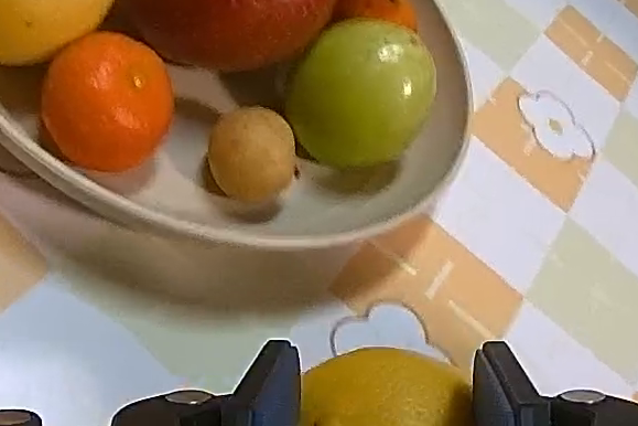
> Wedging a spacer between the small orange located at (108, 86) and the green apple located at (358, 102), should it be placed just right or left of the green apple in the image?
Left.
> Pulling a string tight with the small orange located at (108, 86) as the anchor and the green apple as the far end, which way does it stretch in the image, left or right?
Right.
